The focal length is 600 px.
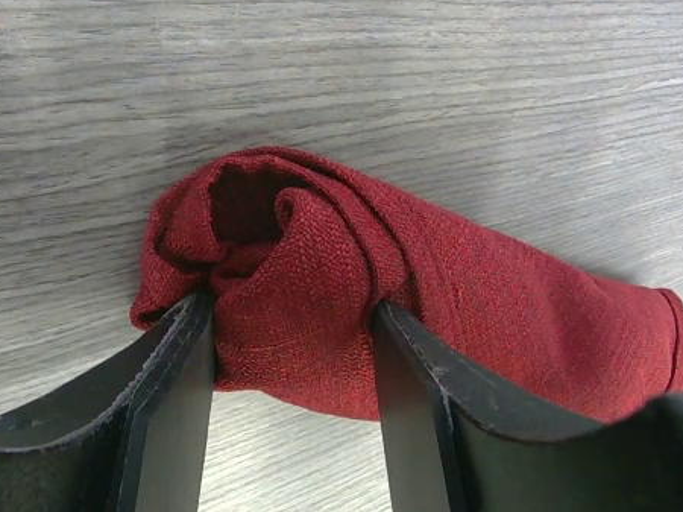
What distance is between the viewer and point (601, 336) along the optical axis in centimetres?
19.3

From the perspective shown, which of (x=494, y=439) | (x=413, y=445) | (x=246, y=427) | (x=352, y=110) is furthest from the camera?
(x=246, y=427)

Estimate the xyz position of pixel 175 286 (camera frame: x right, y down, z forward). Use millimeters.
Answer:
(-39, 7, 137)

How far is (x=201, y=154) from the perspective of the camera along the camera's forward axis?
0.14m

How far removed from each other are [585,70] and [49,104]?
6.94 inches

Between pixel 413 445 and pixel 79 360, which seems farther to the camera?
pixel 79 360

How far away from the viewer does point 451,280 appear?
0.15 meters

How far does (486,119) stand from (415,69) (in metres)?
0.04

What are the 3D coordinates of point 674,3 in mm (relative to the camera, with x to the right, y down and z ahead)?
(125, -95, 227)

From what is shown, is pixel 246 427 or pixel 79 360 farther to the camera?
pixel 246 427

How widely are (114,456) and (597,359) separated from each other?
163 mm

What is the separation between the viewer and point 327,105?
0.15 m

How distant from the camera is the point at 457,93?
0.593 ft

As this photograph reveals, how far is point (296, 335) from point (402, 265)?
30 millimetres

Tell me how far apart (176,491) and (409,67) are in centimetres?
12.3

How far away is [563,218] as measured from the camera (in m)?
0.24

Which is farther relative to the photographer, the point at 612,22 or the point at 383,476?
the point at 383,476

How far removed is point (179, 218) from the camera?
13.4cm

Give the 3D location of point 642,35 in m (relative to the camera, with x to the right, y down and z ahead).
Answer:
(0.112, -0.082, 0.224)

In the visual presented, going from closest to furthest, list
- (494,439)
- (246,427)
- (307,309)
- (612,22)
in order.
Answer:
1. (494,439)
2. (307,309)
3. (246,427)
4. (612,22)

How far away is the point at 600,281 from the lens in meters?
0.23

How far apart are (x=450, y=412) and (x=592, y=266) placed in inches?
8.07

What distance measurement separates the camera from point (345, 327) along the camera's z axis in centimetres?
14.0
